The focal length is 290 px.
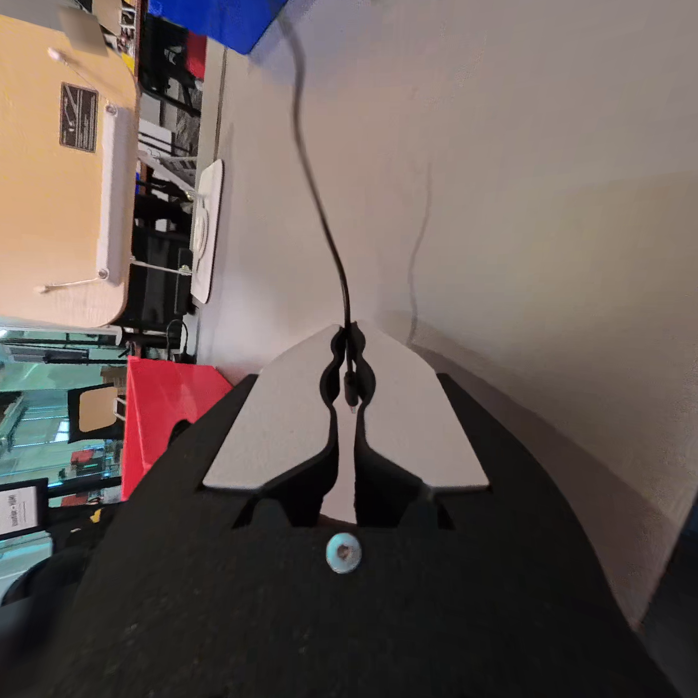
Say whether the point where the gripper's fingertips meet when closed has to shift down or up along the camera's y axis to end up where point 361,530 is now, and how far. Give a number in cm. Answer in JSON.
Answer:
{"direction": "down", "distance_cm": 4.2}

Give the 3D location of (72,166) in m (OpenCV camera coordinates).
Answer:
(-0.343, -0.226, 0.364)

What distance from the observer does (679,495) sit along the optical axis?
7.9 cm

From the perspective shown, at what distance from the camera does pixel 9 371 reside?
4.781m

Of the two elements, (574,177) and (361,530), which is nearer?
(361,530)

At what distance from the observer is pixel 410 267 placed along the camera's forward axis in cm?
15.4

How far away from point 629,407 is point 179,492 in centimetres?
12.2

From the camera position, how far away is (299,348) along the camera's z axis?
0.352ft

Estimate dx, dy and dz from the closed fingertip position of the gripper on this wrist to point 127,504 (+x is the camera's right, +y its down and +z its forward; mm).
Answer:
(-44, 42, -83)

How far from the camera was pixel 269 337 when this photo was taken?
0.291 m

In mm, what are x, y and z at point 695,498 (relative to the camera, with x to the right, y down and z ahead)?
(90, 39, 76)

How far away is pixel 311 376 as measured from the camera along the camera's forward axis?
3.69 inches

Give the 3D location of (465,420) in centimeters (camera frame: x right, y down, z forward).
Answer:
(3.1, 1.9, 7.9)

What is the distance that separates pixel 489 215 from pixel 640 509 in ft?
0.365

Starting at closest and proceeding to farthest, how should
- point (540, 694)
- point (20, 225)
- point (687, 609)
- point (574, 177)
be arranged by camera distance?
point (540, 694) → point (687, 609) → point (574, 177) → point (20, 225)

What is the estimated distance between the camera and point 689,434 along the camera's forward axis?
78 millimetres

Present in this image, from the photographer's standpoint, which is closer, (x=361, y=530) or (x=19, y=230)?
(x=361, y=530)

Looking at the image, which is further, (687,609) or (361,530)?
(687,609)

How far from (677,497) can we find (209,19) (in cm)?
52.3

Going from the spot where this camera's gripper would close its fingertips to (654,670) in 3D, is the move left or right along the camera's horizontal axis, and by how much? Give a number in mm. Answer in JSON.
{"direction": "right", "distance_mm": 44}

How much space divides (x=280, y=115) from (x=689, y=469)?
37.1 centimetres

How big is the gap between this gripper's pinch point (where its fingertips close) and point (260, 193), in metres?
0.263

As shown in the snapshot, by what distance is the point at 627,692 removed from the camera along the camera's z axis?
0.120 ft

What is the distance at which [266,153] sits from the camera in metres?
0.315

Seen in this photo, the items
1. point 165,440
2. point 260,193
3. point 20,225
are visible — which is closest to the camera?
point 165,440

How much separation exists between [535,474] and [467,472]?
15mm

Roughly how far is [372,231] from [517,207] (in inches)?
3.32
